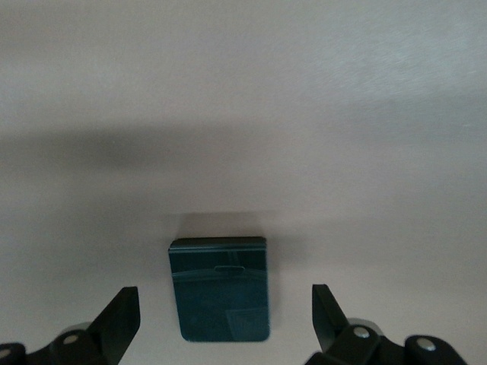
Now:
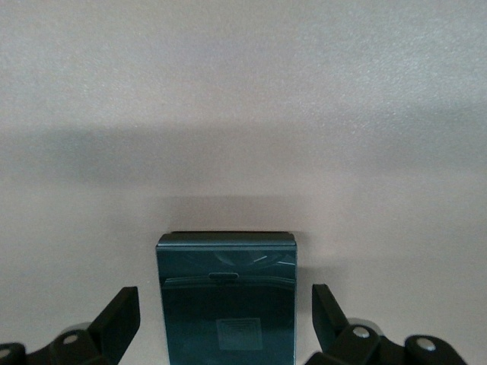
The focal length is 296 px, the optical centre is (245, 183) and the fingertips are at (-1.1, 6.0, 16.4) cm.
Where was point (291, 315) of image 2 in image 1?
[265, 296]
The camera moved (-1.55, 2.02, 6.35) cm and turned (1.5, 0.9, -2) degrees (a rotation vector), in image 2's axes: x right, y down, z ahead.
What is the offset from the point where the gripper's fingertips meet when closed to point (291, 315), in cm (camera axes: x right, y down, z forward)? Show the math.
Same point in image 1: (265, 296)
Lens distortion: small
With the camera's turn undone = (265, 296) rotated by (-1.5, -0.9, 2) degrees = (256, 305)
Shift in x = 256 - 291 = -35 px
Pixels from centre = 256 - 245 = 11 px
Depth = (focal length * move right - pixels from centre * move ahead) / shift = (296 * (-1.55) - 11 * 6.35) / (-35) = (-458.8 - 69.85) / (-35) = -528.65 / (-35) = 15.1 cm
Right of the camera = (x - centre x) * depth / focal length = (291 - 245) * 15.1 / 296 = 2.3 cm
Down from the camera = (y - centre y) * depth / focal length = (315 - 183) * 15.1 / 296 = 6.7 cm
Offset = (right, down, depth) - fingertips = (2.3, 6.7, 15.1) - (-1.1, 6.0, 16.4) = (3.4, 0.7, -1.3) cm
If I closed now, would that point be between the fingertips? maybe
